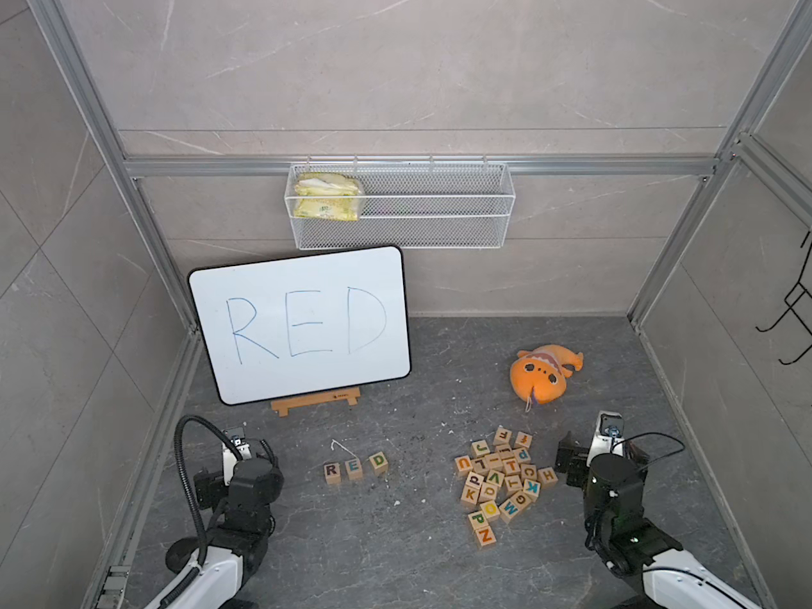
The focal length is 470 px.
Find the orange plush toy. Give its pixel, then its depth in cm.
(540, 375), 100.9 cm
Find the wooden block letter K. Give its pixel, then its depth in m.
(470, 497), 0.890 m
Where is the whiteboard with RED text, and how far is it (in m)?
(272, 329), 0.946 m
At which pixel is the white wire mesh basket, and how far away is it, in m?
(473, 213), 0.901 m
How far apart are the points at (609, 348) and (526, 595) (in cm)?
65.2
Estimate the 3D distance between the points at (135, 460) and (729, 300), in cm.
129.5
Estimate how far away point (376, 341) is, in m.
0.996
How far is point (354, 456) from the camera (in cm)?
97.7
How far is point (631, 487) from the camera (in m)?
0.621
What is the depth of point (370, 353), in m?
0.999
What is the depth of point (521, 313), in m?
1.271
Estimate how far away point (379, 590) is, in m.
0.814
